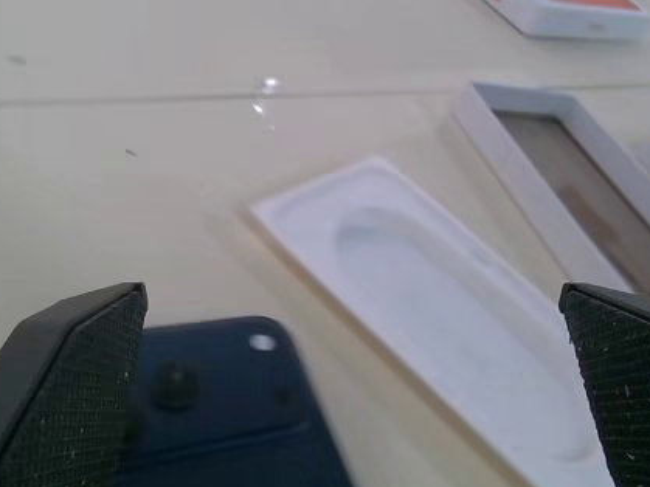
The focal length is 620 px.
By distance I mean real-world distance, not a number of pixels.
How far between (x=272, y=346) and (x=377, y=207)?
108 mm

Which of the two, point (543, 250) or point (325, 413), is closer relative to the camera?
point (325, 413)

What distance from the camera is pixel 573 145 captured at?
0.398 metres

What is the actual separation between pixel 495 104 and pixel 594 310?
32.1 centimetres

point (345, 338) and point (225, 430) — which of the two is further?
point (345, 338)

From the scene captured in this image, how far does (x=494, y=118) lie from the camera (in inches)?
13.84

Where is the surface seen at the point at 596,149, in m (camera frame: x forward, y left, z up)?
(0.396, -0.173, 0.060)

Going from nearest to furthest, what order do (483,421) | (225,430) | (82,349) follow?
(82,349), (225,430), (483,421)

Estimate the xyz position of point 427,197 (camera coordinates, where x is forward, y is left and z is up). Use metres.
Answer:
(0.297, -0.049, 0.022)

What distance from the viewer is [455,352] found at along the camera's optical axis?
231 mm

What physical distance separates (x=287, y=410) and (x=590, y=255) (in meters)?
0.194

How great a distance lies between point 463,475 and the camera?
19.4 cm

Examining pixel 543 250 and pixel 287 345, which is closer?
pixel 287 345

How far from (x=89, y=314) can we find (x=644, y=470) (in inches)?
2.98

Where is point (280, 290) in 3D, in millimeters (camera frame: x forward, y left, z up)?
(224, 17, -18)

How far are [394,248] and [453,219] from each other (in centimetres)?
4.4

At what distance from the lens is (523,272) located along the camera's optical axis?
0.283 m

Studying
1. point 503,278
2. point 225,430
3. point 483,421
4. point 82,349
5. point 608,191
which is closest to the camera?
point 82,349

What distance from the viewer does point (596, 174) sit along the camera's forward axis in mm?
382

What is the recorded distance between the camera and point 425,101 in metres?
0.373

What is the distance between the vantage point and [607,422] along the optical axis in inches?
3.54

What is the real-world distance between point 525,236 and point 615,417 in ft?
0.741

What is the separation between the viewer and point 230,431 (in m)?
0.167
